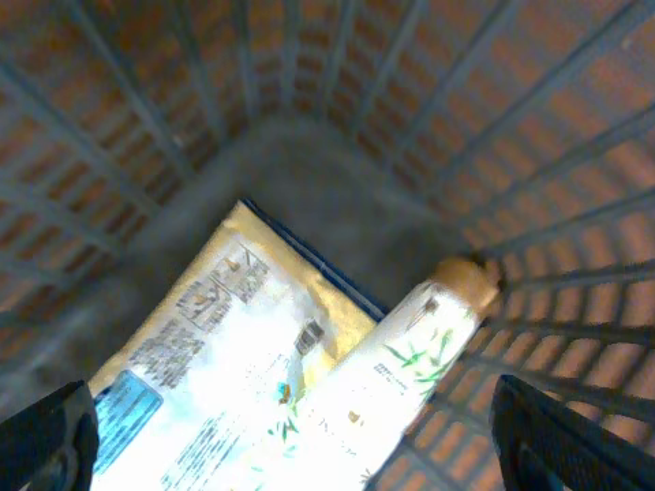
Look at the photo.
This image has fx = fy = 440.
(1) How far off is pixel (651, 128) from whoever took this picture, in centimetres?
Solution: 18 centimetres
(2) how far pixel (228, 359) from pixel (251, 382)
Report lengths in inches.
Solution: 1 inch
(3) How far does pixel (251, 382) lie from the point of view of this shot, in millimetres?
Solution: 304 millimetres
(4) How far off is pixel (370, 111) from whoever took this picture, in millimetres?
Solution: 306 millimetres
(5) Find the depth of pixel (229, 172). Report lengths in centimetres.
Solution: 34 centimetres
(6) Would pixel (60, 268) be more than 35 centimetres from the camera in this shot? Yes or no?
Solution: no
